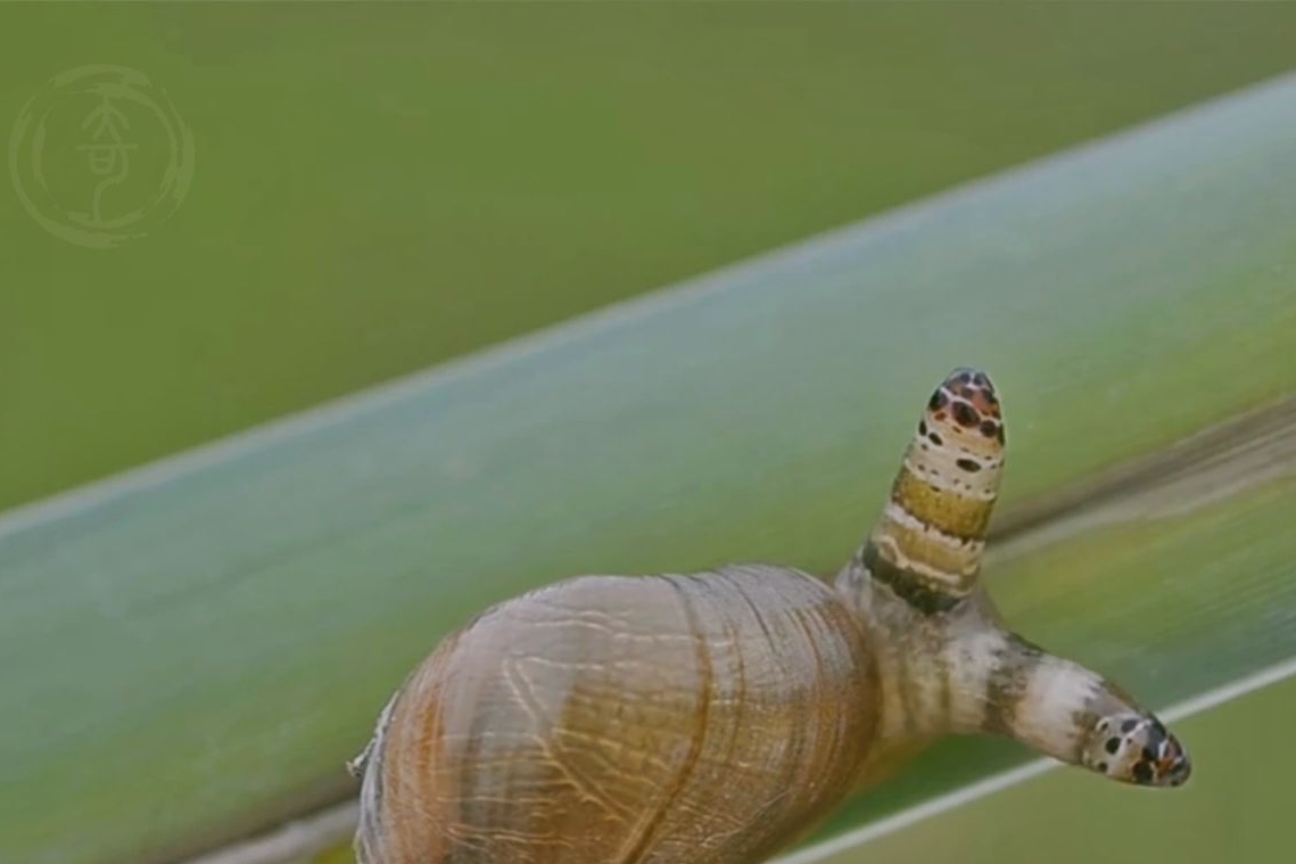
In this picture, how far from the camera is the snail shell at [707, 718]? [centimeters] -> 4.8 cm
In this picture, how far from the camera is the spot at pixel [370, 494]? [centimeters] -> 4.9 cm
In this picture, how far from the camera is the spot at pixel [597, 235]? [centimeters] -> 6.0 cm
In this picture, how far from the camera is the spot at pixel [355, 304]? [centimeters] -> 5.9 cm
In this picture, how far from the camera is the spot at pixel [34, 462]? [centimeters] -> 5.8 cm
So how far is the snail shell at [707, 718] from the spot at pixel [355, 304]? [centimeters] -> 2.0 cm
